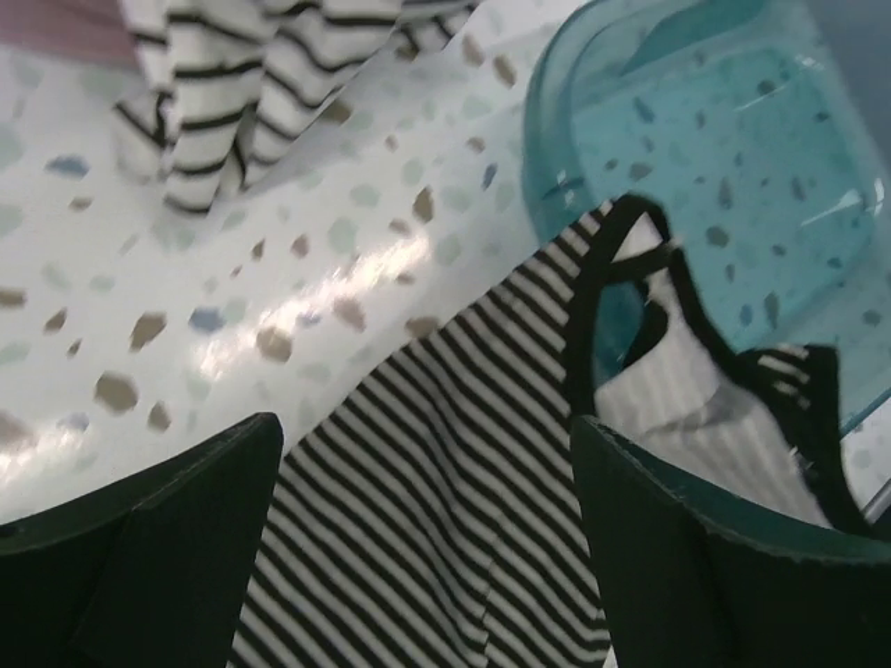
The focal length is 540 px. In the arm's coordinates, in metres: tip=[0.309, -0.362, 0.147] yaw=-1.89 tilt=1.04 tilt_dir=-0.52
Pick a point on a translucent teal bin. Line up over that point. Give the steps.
Translucent teal bin: pixel (703, 105)
Where the gripper would land: (358, 427)
Gap right in the picture ≈ 0.243 m
Gap up in the picture ≈ 0.227 m
Picture right, in the arm's axes = (cos(yaw), sin(yaw)) = (cos(-1.89), sin(-1.89)) = (-0.314, -0.949)
Picture up, in the arm's axes = (-sin(yaw), cos(yaw)) = (0.949, -0.314)
Move = gap right * picture right + gap up * picture up = 0.243 * (-0.314, -0.949) + 0.227 * (0.949, -0.314) = (0.139, -0.302) m
Target = tip + move = (0.309, -0.362) + (0.139, -0.302) = (0.448, -0.664) m
Distance to move = sqrt(0.139^2 + (-0.302)^2) = 0.332 m
Already lined up (within 0.02 m)? 0.332 >= 0.02, so no
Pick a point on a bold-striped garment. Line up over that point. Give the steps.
Bold-striped garment: pixel (242, 73)
Where the gripper would land: (358, 427)
Gap right in the picture ≈ -0.058 m
Gap up in the picture ≈ 0.143 m
Picture right, in the arm's axes = (cos(yaw), sin(yaw)) = (cos(-1.89), sin(-1.89)) = (-0.314, -0.949)
Picture up, in the arm's axes = (-sin(yaw), cos(yaw)) = (0.949, -0.314)
Move = gap right * picture right + gap up * picture up = -0.058 * (-0.314, -0.949) + 0.143 * (0.949, -0.314) = (0.154, 0.010) m
Target = tip + move = (0.309, -0.362) + (0.154, 0.010) = (0.463, -0.352) m
Distance to move = sqrt(0.154^2 + 0.010^2) = 0.154 m
Already lined up (within 0.02 m)? 0.154 >= 0.02, so no
